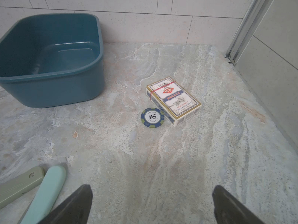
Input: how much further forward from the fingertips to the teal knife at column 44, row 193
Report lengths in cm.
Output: The teal knife at column 44, row 193 is 2.8 cm ahead.
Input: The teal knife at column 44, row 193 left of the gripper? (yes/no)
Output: yes
